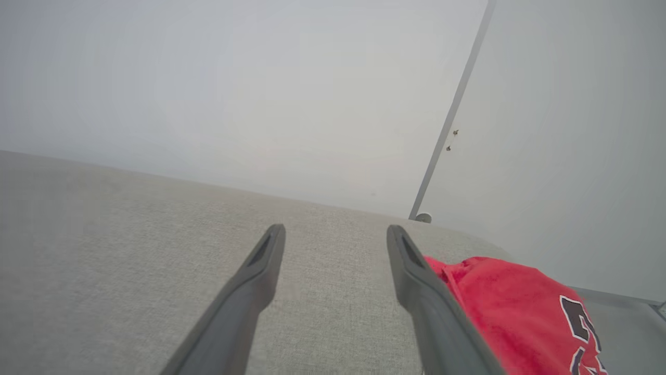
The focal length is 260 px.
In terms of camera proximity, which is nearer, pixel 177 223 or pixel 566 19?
pixel 177 223

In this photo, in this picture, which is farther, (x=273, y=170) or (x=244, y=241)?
(x=273, y=170)

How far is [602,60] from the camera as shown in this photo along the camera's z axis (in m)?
0.514

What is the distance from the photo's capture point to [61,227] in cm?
27.5

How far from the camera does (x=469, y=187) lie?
64.0cm

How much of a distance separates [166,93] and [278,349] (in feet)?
1.732

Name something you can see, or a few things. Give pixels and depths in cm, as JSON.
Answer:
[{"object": "garment", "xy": [499, 301], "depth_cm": 24.6}]

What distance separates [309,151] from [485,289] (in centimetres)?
40.3

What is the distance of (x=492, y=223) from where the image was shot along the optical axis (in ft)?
2.229

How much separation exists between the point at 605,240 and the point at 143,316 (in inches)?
40.50

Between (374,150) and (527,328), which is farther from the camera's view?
(374,150)

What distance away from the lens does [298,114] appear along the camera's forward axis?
1.713ft

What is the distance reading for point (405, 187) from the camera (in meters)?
0.585

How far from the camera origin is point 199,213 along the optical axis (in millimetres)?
337

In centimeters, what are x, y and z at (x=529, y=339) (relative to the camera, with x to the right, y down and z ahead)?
(17.3, 13.2, 21.8)

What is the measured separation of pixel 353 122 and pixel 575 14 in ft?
1.596

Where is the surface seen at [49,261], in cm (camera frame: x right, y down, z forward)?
(-26.9, 7.0, 23.4)

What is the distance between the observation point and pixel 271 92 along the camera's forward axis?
505 mm
